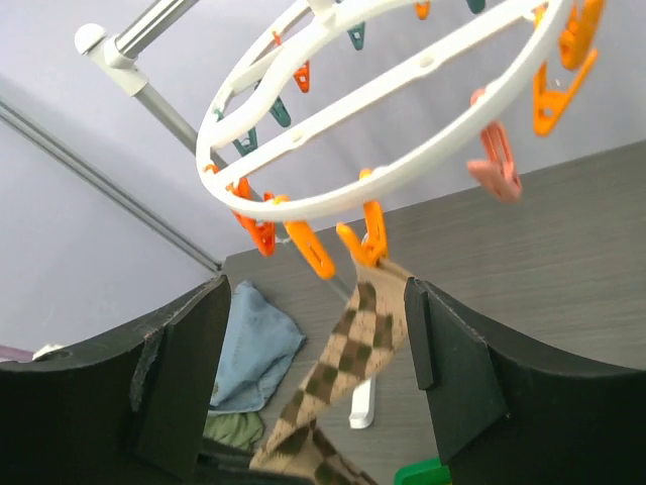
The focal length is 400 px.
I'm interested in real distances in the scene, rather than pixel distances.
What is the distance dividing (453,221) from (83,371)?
71.5 cm

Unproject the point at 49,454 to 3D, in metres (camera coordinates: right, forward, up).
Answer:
(-0.041, 0.059, -0.032)

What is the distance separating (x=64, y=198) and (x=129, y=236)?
0.161m

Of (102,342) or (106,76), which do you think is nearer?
(102,342)

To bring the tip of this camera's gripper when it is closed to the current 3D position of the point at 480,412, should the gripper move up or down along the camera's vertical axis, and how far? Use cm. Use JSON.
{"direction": "down", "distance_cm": 1.9}

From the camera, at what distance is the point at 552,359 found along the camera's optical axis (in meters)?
0.074

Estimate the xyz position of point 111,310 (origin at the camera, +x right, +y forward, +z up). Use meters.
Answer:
(-0.478, 0.880, -0.154)

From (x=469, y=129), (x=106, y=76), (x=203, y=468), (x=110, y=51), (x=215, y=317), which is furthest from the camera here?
(x=106, y=76)

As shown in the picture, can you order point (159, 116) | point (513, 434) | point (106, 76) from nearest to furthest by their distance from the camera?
1. point (513, 434)
2. point (159, 116)
3. point (106, 76)

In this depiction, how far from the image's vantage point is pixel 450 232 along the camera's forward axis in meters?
0.709

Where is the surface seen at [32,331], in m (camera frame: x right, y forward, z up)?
(-0.561, 0.752, -0.173)

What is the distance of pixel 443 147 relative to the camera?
8.86 inches

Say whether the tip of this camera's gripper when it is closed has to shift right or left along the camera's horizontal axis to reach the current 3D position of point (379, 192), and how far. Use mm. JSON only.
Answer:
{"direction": "right", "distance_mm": 35}

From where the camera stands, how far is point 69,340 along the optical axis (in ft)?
2.623

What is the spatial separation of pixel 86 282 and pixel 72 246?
8.3 cm

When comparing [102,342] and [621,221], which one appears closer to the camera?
[102,342]

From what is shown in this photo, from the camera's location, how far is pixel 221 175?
325 millimetres

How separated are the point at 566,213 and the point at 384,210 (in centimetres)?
34.1

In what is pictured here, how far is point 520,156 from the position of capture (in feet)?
2.206

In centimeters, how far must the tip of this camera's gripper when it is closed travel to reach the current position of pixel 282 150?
17.6

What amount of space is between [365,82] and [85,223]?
0.683 m

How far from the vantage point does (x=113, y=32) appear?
2.031ft

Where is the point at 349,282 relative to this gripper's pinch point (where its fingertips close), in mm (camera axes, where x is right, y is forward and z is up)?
(52, 629, -61)

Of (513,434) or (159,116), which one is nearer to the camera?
(513,434)

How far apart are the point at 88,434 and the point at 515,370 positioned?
0.240ft

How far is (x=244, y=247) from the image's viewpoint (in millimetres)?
1057

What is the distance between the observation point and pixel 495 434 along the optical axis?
0.077 meters
